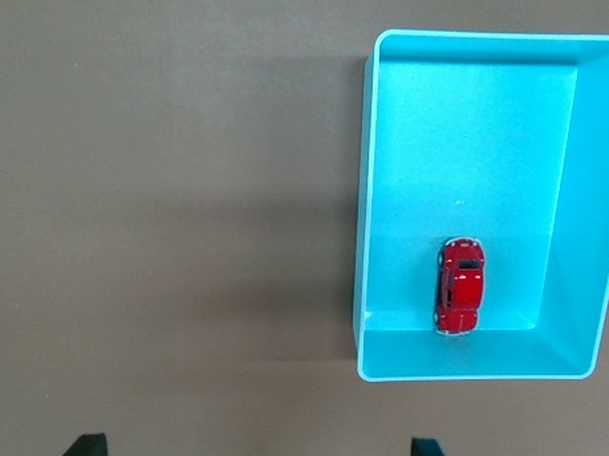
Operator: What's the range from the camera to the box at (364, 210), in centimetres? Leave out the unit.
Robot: 48.9
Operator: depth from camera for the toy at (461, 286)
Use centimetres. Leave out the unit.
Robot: 54.7
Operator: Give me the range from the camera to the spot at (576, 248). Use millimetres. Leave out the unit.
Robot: 538
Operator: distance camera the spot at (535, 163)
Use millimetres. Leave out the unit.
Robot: 561
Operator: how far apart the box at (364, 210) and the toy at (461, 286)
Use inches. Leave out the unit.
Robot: 5.9
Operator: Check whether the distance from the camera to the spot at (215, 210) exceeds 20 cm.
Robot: yes
